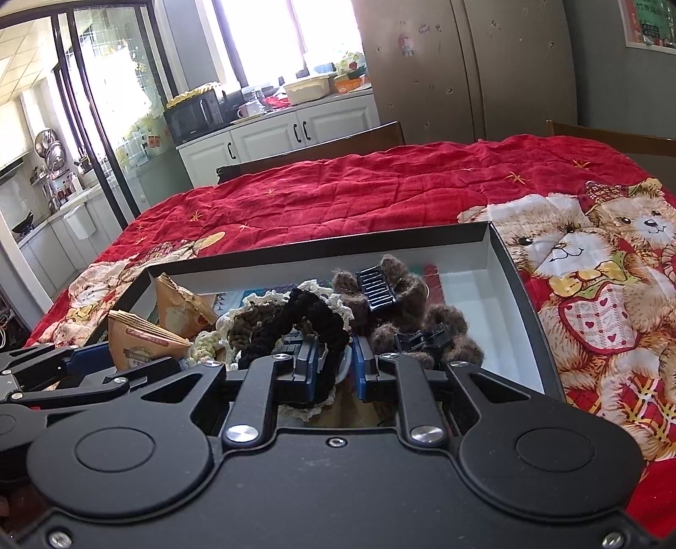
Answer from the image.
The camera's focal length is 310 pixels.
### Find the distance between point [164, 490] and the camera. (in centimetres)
3.5 centimetres

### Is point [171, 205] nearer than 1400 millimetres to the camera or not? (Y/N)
Y

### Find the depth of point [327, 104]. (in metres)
1.547 metres

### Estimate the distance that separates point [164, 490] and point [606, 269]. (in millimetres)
275 millimetres

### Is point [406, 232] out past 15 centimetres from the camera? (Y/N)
Y

